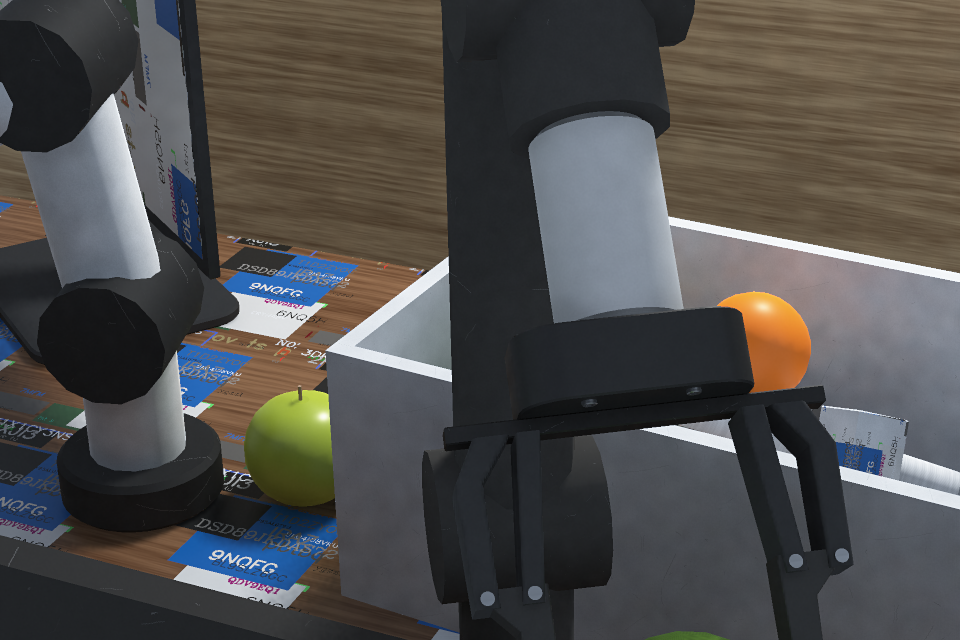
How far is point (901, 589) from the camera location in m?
0.963

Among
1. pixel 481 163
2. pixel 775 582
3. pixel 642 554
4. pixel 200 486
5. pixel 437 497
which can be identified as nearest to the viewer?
pixel 775 582

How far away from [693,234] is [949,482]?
0.757ft

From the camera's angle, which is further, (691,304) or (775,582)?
(691,304)

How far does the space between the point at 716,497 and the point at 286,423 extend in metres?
0.336

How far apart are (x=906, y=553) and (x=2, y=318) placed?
818 millimetres

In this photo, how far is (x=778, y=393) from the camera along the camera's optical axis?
625 mm

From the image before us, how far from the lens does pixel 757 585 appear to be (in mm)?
1007

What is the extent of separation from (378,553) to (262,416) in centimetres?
14.8

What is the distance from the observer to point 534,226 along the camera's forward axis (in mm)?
810

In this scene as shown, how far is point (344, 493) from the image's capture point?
1129 millimetres

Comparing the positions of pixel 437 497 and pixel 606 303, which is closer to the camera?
pixel 606 303

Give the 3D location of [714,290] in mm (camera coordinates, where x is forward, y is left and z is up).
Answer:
(1240, -153, 19)

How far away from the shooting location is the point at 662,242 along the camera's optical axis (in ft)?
2.057

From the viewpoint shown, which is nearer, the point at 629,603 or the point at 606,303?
the point at 606,303

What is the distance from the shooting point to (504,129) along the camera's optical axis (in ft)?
2.582

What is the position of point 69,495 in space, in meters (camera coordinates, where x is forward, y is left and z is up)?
(1.239, 0.268, -0.114)

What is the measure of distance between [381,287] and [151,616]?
0.731m

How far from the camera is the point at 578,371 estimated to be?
0.602m

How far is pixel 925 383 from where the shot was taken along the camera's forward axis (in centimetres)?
119.2

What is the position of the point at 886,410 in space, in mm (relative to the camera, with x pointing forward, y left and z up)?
(1213, -259, -58)

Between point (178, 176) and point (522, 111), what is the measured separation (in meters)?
0.687

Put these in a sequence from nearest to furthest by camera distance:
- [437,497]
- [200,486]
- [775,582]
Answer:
[775,582]
[437,497]
[200,486]
